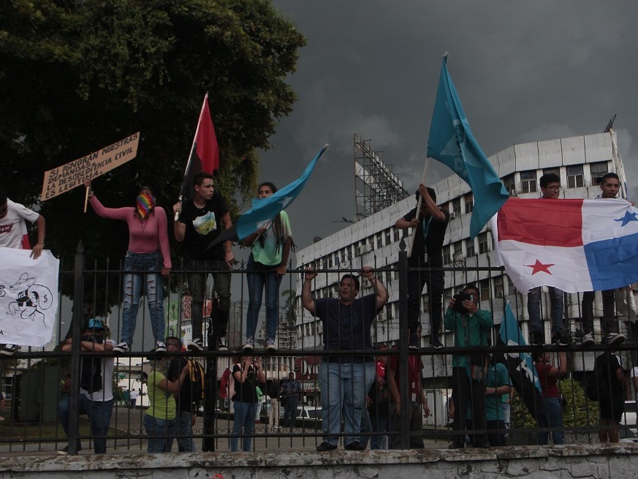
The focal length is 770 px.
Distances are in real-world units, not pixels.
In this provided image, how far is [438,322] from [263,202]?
226 centimetres

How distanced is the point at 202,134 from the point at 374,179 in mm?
59178

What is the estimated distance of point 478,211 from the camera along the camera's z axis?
803cm

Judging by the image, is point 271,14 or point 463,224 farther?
point 463,224

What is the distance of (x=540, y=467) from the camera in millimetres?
7459

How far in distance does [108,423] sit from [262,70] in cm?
1151

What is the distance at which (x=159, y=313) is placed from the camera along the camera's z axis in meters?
8.13

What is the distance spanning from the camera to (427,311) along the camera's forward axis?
34.3 ft

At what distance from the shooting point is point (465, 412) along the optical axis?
784 centimetres

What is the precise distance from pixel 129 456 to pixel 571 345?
14.8 feet

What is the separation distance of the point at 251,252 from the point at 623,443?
4316mm

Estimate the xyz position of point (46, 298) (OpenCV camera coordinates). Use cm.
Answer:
(-285, 62, 822)

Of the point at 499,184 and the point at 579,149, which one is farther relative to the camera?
the point at 579,149

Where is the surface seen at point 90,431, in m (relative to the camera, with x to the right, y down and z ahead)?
(-2.26, 1.91, 7.78)

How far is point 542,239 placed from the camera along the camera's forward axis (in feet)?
27.7

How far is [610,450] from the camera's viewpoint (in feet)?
24.6

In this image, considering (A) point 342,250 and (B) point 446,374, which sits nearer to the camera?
(B) point 446,374

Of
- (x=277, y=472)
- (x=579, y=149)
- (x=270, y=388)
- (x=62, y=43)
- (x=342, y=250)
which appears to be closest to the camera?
(x=277, y=472)

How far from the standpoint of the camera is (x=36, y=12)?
15109 millimetres

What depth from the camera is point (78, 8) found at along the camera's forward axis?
56.0ft

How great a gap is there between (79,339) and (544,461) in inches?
187

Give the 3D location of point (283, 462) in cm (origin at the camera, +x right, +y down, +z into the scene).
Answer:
(-33, 211, 732)

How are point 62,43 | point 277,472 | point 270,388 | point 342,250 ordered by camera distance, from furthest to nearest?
point 342,250
point 62,43
point 270,388
point 277,472
